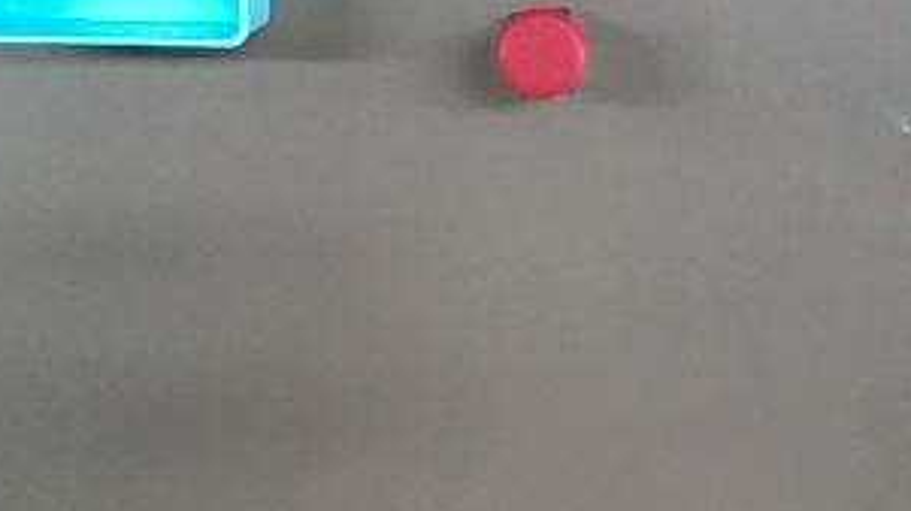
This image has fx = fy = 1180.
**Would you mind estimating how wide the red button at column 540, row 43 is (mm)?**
approximately 38 mm

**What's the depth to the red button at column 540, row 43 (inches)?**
approximately 20 in

